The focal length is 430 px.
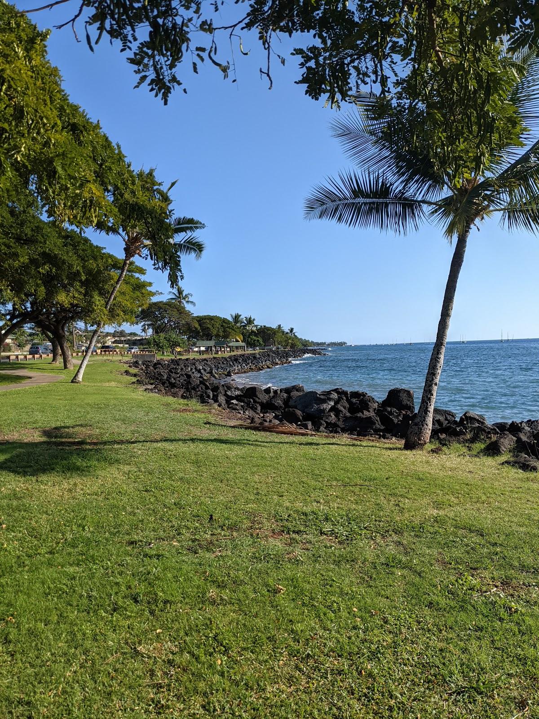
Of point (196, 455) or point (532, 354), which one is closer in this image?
point (196, 455)

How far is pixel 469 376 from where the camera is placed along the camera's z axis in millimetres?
34188

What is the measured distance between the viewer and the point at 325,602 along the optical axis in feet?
10.6

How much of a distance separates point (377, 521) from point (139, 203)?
6366mm

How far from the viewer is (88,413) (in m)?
11.3

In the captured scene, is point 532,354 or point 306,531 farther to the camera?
point 532,354

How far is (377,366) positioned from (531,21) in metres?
53.4

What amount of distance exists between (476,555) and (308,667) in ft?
7.56

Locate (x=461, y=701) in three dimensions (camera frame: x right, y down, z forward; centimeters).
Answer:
(108, 192, 241)

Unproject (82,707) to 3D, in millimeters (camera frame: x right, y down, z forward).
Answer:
(-1007, 1873, 2303)

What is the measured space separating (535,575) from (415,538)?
1087 millimetres

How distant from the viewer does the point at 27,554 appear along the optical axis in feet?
12.7

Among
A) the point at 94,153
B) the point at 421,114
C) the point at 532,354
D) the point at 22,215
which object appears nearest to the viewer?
the point at 421,114

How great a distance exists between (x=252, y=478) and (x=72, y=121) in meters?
5.48

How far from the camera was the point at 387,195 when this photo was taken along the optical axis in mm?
9430

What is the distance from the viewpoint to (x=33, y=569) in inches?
142

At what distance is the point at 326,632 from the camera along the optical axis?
292 cm

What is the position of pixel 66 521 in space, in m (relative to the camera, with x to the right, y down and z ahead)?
(-2.17, 1.74, 4.58)

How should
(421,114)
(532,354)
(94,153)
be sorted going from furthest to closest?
(532,354), (94,153), (421,114)

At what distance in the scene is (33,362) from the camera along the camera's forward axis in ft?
117

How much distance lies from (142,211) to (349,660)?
710 cm

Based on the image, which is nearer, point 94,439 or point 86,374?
point 94,439

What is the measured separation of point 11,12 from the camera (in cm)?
392
